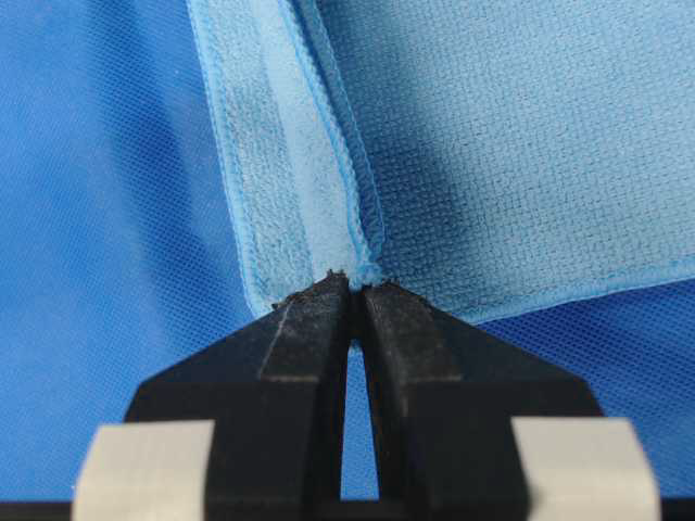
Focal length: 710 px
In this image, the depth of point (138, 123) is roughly 20.0 centimetres.
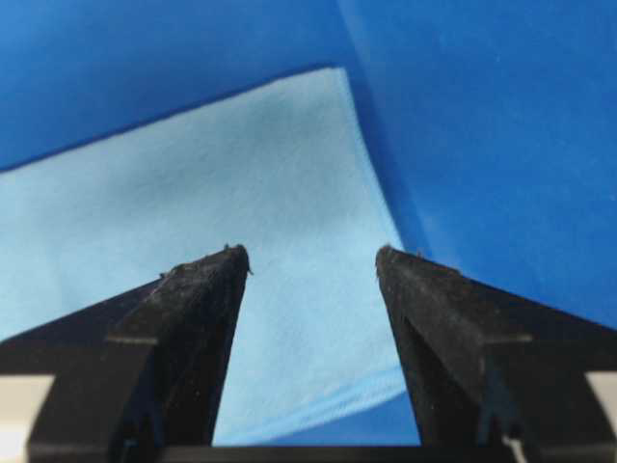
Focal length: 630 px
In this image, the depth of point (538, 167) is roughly 28.8 centimetres.
